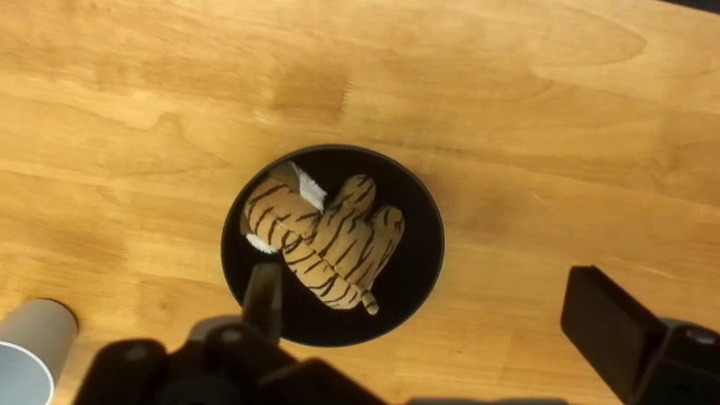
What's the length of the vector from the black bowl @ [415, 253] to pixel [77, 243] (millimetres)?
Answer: Around 295 mm.
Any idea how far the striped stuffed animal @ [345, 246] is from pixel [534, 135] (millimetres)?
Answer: Around 201 mm.
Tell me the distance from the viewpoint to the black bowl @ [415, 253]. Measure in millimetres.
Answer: 445 mm.
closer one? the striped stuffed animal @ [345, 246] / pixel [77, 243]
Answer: Should be the striped stuffed animal @ [345, 246].
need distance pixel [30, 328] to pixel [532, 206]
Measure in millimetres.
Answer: Best guess: 440 mm.
